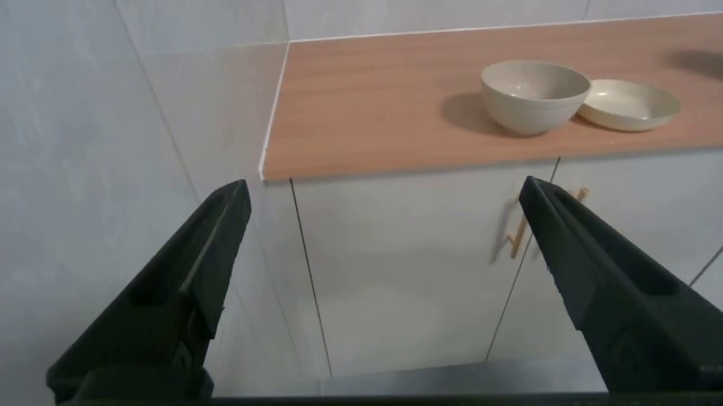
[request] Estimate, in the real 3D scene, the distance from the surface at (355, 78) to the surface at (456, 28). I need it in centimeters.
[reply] Approx. 41.0 centimeters.
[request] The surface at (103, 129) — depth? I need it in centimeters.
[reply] Approx. 18.5 centimeters.
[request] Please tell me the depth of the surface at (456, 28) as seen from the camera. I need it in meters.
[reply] Approx. 0.957 meters.
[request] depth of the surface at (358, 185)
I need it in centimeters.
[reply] Approx. 52.3 centimeters.
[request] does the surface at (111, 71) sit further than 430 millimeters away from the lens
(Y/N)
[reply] N.
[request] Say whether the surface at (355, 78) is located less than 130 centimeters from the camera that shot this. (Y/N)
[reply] Y.
